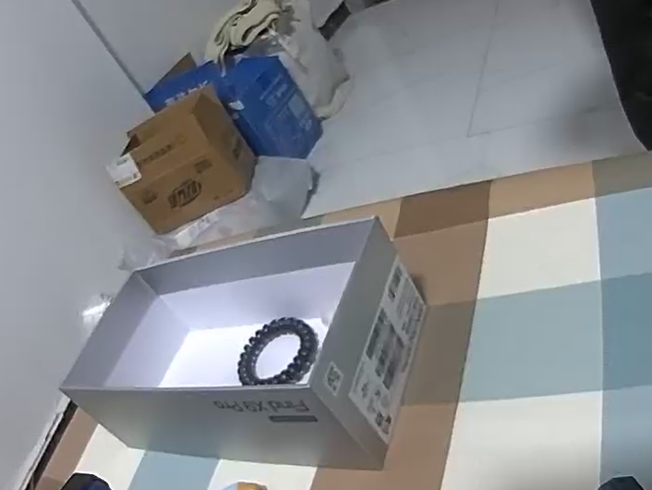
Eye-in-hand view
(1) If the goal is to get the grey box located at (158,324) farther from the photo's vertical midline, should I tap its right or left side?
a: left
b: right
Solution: b: right
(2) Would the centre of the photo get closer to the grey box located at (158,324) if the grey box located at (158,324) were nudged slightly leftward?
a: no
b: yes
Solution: a: no
